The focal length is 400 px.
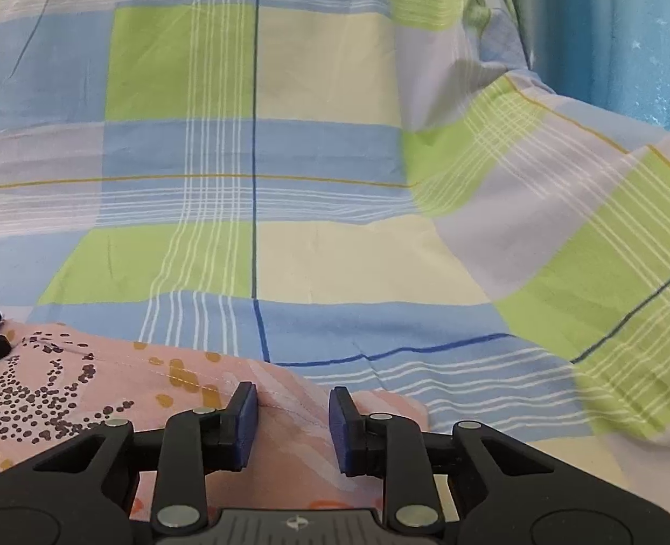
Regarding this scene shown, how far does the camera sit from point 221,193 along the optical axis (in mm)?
423

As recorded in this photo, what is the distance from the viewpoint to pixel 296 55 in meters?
0.43

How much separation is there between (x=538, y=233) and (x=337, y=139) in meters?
0.26

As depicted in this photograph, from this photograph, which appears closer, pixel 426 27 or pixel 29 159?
pixel 29 159

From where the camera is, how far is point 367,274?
30.4 cm

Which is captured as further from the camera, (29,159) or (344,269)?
(29,159)

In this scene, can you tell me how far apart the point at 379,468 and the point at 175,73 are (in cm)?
46.2

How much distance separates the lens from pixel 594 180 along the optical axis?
9.98 inches

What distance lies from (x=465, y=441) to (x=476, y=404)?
118mm

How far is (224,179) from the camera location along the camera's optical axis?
430 mm

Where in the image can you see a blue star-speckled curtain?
(636,23)

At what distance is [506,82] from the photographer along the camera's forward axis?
399 mm

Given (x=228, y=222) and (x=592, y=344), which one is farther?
(x=228, y=222)

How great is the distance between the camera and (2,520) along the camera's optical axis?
3.8cm

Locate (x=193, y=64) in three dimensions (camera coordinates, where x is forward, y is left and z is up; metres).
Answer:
(0.404, 0.158, 0.244)

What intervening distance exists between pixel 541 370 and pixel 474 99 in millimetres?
355

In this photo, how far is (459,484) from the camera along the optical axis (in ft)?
0.25

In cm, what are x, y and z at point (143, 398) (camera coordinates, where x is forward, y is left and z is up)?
(13.8, 7.3, -4.8)
